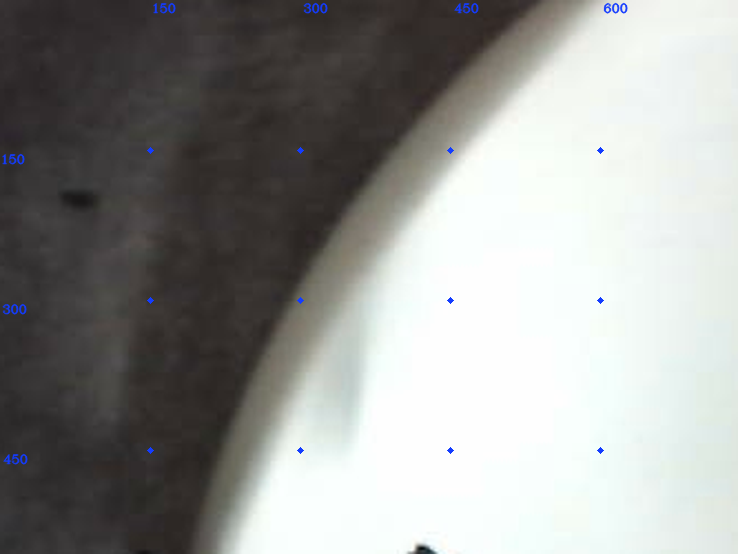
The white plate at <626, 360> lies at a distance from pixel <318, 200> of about 62 mm.
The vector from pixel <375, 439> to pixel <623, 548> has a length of 67 mm.
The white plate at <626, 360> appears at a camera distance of 161 mm.
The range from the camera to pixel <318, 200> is 127 mm.
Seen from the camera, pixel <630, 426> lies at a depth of 168 mm.
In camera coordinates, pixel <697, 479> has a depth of 186 mm.
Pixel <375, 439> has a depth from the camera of 138 mm.
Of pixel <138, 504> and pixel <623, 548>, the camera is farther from pixel <623, 548>.
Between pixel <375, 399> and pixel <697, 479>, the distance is 79 mm.
